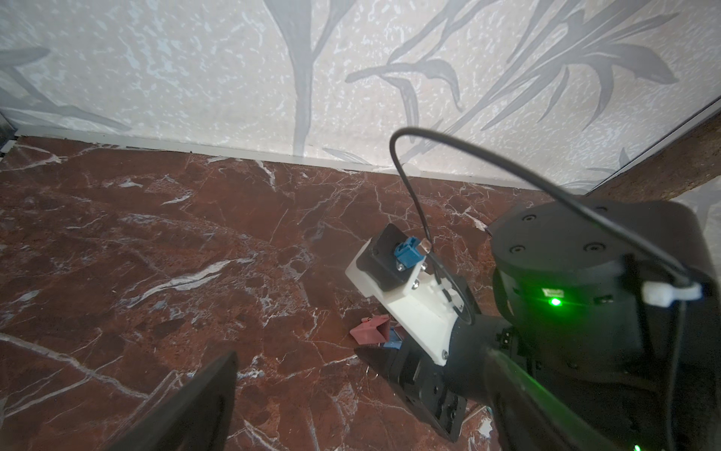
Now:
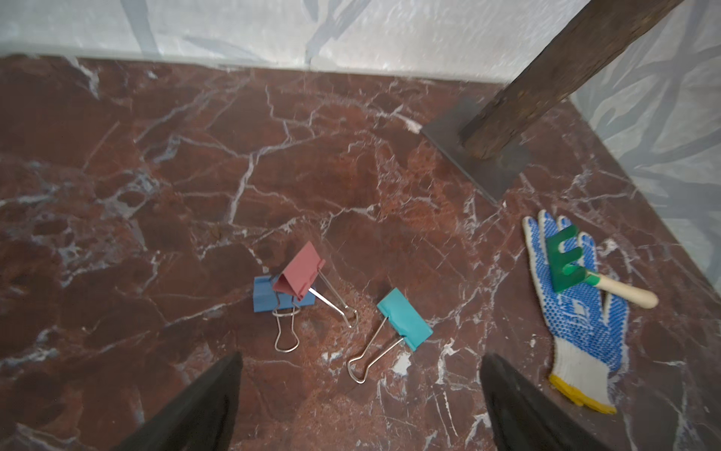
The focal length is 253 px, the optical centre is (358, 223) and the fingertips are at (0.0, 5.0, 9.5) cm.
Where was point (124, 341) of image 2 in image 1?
[300, 372]
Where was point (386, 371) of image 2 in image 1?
[473, 431]
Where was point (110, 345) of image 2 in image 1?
[292, 374]
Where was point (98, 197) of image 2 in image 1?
[279, 263]
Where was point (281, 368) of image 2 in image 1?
[399, 413]
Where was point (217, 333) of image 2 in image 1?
[356, 377]
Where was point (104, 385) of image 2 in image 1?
[290, 403]
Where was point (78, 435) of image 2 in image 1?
[278, 437]
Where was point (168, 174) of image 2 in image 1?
[319, 250]
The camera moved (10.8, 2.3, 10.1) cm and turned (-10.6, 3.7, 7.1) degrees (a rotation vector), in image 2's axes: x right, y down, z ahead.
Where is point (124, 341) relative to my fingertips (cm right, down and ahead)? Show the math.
In image 1: (300, 372)
Lens distortion: small
With the camera's turn undone = (300, 372) rotated by (10.6, -3.7, -7.1) degrees = (303, 323)
Parallax in x = 303 − 124 = 179 px
Pixels from centre = 303 − 358 = -55 px
Depth = (focal length × move right − pixels from centre × move ahead) ÷ parallax = (253 × 10.8 − (-55) × 10.1) ÷ 179 = (2732.4 − (-555.5)) ÷ 179 = 3287.9 ÷ 179 = 18.4 cm
Right of the camera ≈ -17.1 cm
Down from the camera ≈ 8.0 cm
Offset = (right, down, depth) − fingertips = (-17.1, 8.0, 18.4) − (0.0, 5.0, 9.5) = (-17.1, 3.0, 8.9) cm
Between the fingers? no
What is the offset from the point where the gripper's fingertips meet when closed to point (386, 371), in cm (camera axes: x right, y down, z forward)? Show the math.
In image 1: (473, 431)
Lens distortion: small
With the camera's turn undone = (473, 431) rotated by (10.6, -3.7, -7.1) degrees = (461, 346)
Parallax in x = 461 − 386 = 75 px
Pixels from centre = 461 − 358 = 103 px
Depth = (focal length × move right − pixels from centre × move ahead) ÷ parallax = (253 × 10.8 − 103 × 10.1) ÷ 75 = (2732.4 − 1040.3) ÷ 75 = 1692.1 ÷ 75 = 22.6 cm
Right of the camera ≈ 2.4 cm
Down from the camera ≈ 12.3 cm
Offset = (right, down, depth) − fingertips = (2.4, 12.3, 22.6) − (0.0, 5.0, 9.5) = (2.4, 7.3, 13.1) cm
Between the fingers? no
